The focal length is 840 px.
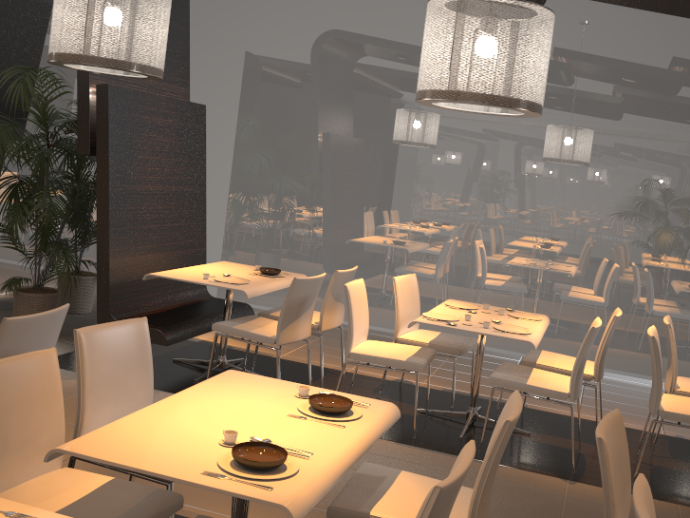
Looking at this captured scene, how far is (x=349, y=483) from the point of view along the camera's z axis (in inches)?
126

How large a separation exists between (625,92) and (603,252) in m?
1.46

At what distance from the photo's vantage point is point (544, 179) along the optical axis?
7.69 meters

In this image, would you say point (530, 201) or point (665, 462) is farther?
point (530, 201)

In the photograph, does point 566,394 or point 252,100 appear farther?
point 252,100

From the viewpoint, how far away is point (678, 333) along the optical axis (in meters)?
7.44

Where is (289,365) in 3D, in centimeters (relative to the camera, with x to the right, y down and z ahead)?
(-43, 83, 672)

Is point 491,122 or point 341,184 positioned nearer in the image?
point 491,122

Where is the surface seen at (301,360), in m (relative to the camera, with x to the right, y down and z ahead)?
(-0.35, 0.82, 6.93)

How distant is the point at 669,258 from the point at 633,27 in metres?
2.09

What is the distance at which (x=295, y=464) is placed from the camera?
8.46 ft

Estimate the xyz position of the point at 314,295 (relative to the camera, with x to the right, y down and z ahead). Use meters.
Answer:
(-0.21, 0.24, 5.76)

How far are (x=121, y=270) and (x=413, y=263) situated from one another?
3161mm

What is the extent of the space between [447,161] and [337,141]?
113 cm

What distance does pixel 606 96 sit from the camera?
7.46 meters

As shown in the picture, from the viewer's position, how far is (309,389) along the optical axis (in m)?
3.44

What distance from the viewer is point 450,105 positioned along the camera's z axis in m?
4.37

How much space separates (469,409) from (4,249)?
6170 mm

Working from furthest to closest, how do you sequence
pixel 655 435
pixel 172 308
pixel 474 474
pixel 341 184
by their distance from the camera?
pixel 341 184, pixel 172 308, pixel 655 435, pixel 474 474

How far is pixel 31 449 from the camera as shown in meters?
2.91

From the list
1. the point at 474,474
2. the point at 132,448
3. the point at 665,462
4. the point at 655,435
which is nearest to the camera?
the point at 132,448

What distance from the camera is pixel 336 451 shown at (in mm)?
2748

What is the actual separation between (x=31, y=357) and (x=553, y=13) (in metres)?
2.73
